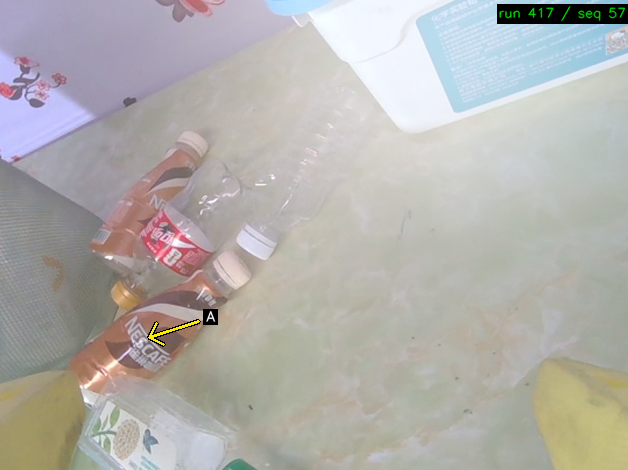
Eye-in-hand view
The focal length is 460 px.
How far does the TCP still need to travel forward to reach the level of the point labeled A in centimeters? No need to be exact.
21 cm
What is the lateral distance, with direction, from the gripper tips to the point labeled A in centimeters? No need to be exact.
12 cm to the left
